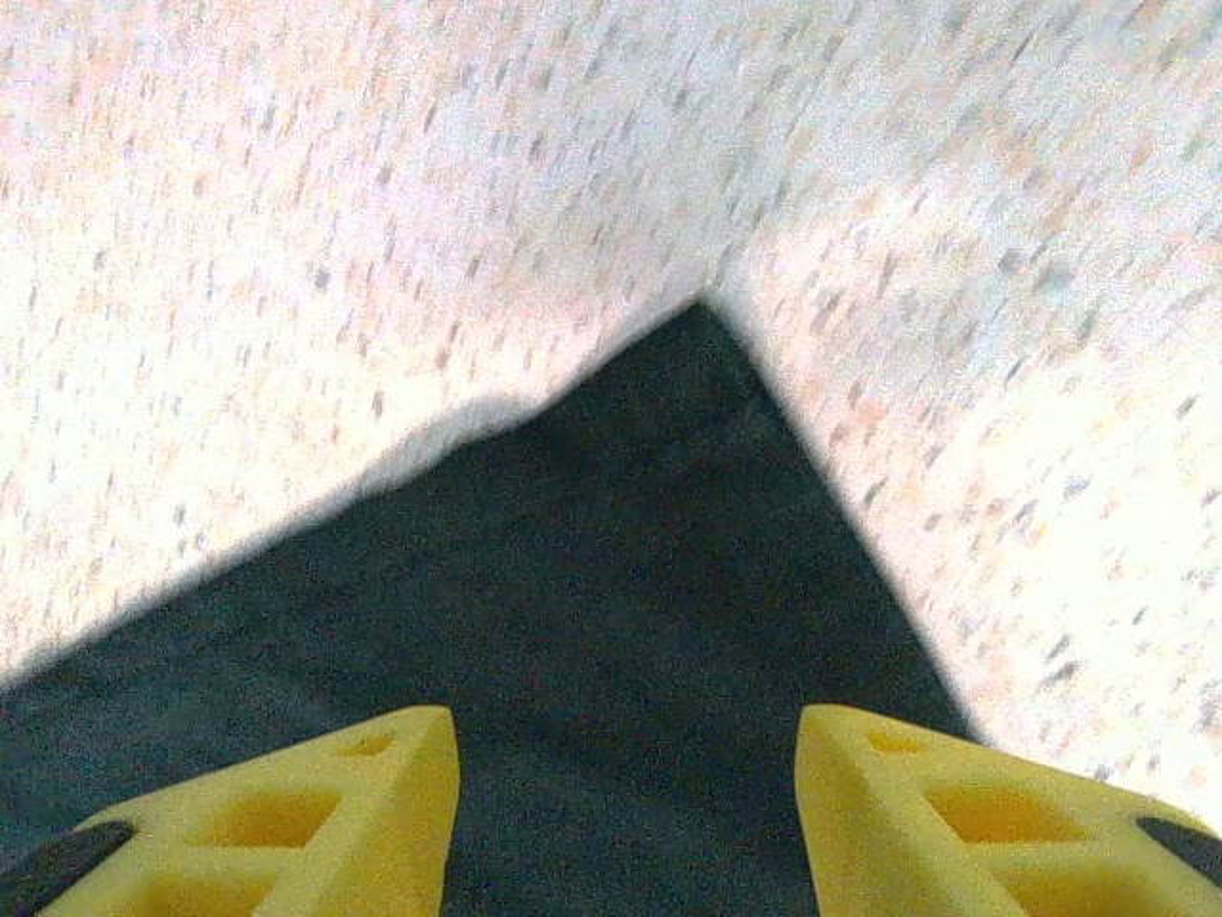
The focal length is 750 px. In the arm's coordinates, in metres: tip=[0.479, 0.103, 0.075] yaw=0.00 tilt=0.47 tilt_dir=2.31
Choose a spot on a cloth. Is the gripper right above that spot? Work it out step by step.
Cloth: pixel (625, 581)
Where the gripper would land: (722, 606)
Offset right in the picture ≈ -0.020 m
Offset up in the picture ≈ 0.003 m
Picture right, in the arm's axes = (cos(yaw), sin(yaw)) = (cos(0.00), sin(0.00)) = (1.000, 0.000)
Picture up, in the arm's axes = (-sin(yaw), cos(yaw)) = (0.000, 1.000)
Move = offset right * picture right + offset up * picture up = -0.020 * (1.000, 0.000) + 0.003 * (0.000, 1.000) = (-0.020, 0.003) m
Goal = tip + move = (0.479, 0.103) + (-0.020, 0.003) = (0.459, 0.106) m
Distance to move = sqrt((-0.020)^2 + 0.003^2) = 0.02022 m
Lined up (within 0.02 m)? 0.02022 >= 0.02, so no
